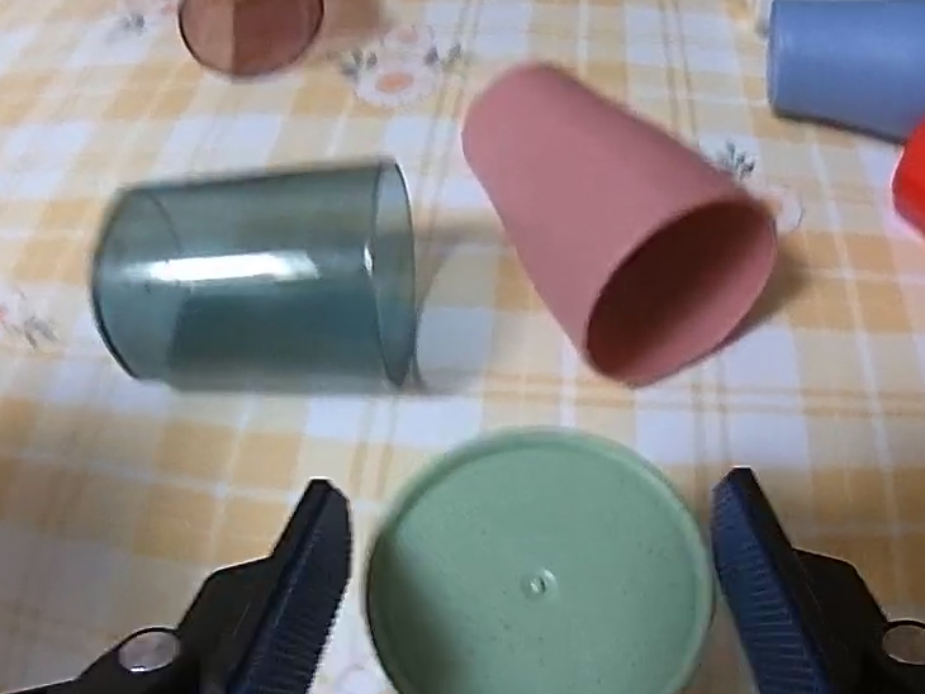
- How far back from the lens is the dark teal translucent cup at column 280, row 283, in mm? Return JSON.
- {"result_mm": 207}
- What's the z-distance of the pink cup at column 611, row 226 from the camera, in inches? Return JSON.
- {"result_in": 8}
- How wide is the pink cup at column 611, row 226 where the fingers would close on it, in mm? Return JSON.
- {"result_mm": 61}
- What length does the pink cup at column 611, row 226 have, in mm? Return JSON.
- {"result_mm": 118}
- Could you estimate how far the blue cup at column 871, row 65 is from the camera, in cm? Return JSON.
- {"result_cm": 29}
